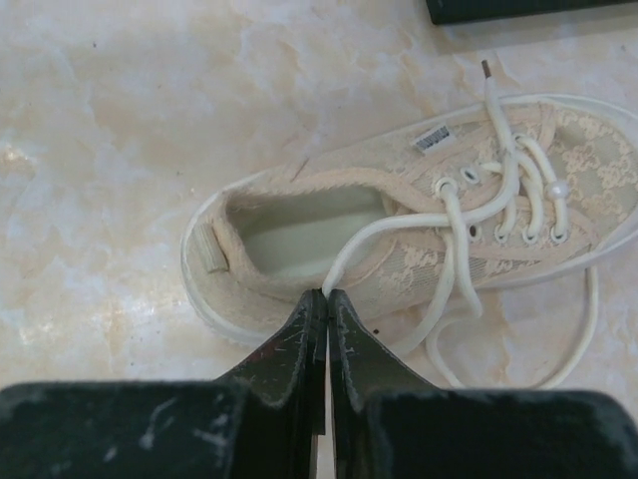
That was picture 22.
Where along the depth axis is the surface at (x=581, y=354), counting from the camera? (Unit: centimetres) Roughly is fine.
23cm

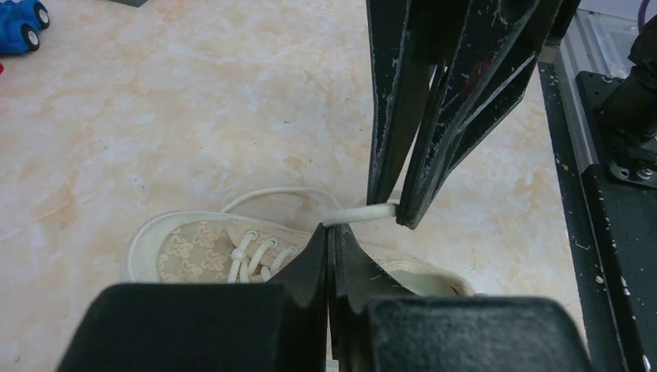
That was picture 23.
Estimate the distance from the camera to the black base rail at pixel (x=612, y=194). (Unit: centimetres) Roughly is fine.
35cm

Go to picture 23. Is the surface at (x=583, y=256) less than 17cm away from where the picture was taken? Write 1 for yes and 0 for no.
0

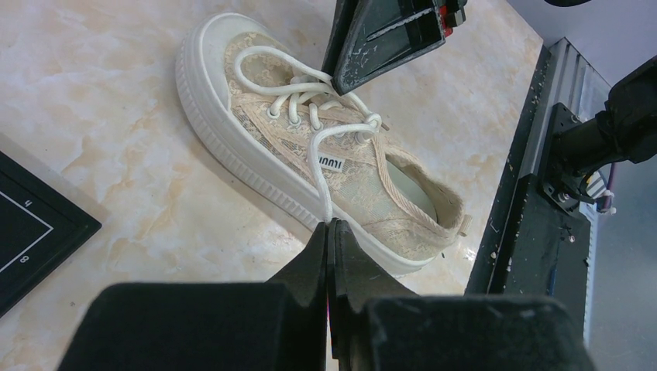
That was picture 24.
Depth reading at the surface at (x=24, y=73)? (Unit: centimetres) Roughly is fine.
21cm

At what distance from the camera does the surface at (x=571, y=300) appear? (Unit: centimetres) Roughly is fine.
37cm

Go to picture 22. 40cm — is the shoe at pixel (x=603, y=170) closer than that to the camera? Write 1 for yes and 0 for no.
1

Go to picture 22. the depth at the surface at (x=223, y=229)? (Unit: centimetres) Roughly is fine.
14cm

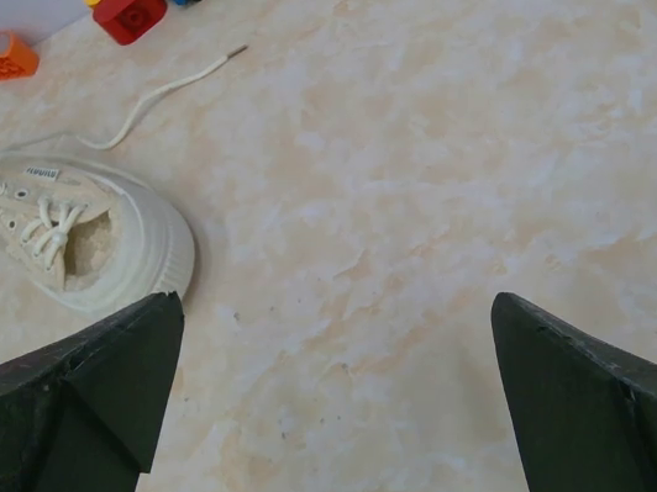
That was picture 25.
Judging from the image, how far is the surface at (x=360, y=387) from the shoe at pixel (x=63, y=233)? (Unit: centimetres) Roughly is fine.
22cm

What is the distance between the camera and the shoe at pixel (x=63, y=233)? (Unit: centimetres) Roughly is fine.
36cm

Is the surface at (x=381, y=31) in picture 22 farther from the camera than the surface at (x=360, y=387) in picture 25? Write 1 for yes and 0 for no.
0

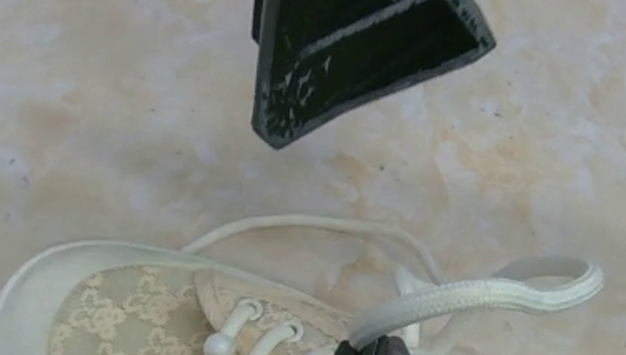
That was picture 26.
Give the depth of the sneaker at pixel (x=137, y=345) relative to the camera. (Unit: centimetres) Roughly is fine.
24cm

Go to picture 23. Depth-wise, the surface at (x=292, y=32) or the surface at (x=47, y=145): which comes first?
the surface at (x=47, y=145)

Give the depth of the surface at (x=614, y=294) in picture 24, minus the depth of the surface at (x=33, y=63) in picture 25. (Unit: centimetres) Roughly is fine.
-15cm

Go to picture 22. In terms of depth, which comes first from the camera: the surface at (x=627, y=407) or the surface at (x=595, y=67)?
the surface at (x=627, y=407)

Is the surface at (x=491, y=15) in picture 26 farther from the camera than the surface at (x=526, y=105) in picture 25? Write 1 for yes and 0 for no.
1

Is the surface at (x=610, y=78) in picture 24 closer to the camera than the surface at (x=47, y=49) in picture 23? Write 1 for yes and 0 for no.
0

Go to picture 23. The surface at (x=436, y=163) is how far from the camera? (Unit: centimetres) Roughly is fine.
12cm

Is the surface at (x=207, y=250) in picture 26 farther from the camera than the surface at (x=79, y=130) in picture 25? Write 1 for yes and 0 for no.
0

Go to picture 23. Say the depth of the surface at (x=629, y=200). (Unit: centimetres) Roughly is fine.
35cm

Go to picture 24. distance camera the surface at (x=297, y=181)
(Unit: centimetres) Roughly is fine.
23cm

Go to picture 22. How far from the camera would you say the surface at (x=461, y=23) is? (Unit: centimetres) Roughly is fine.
26cm

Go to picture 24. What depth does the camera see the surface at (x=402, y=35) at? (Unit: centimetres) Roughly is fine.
23cm

